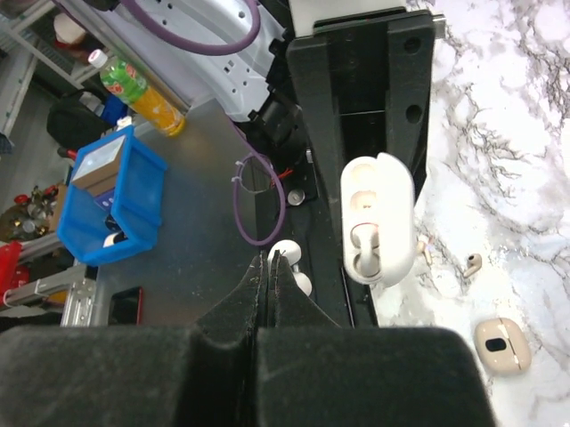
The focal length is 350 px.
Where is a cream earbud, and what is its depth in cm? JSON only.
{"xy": [474, 261], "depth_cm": 40.8}
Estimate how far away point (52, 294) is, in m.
0.760
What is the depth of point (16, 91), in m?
2.084
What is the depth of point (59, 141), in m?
2.026
